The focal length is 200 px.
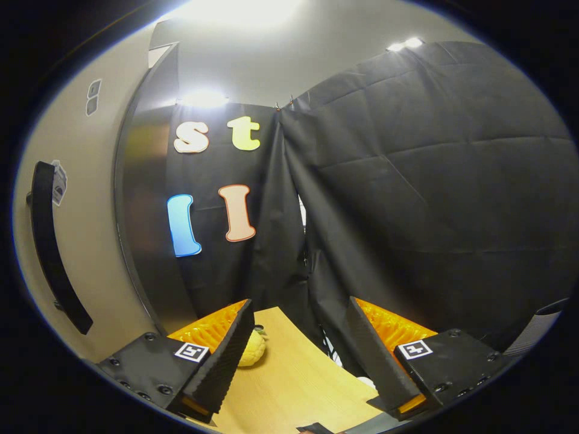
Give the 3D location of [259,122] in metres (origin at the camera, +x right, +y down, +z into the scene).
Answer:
(-0.196, -0.684, 1.078)

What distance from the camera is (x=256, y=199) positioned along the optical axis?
40.16 inches

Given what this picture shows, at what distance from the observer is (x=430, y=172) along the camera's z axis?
1.446 feet

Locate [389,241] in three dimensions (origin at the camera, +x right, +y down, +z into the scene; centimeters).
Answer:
(34.1, 9.4, 59.1)

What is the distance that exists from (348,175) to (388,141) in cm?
22.1

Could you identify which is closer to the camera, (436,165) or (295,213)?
(436,165)

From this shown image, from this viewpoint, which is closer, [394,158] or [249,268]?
[394,158]

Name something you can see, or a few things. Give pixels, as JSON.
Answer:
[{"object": "wooden table", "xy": [298, 386]}, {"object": "pale door", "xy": [75, 240]}, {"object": "dark handle", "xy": [51, 247]}]

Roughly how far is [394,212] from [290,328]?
0.641 metres

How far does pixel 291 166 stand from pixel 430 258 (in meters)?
0.864

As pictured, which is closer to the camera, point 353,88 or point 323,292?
point 353,88

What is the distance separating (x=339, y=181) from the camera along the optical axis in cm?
75.0

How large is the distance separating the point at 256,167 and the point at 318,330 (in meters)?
1.120

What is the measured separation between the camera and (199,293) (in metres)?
0.768

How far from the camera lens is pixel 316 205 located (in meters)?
0.906

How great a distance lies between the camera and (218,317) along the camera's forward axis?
109mm

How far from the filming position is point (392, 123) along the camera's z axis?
0.516m

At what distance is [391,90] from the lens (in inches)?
19.09
